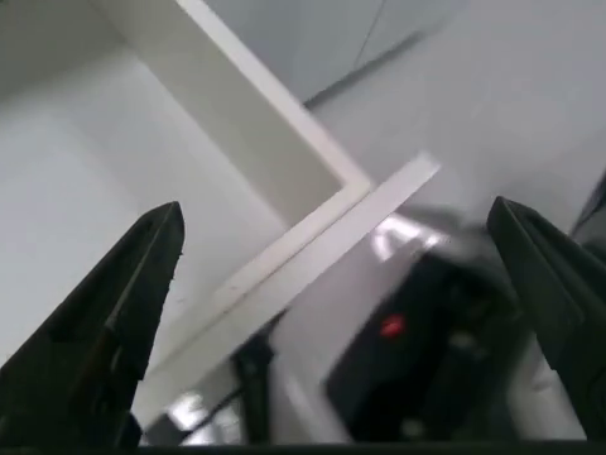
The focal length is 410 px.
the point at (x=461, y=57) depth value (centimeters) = 107.3
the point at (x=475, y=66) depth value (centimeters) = 106.8
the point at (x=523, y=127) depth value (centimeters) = 104.3
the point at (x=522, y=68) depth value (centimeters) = 101.7
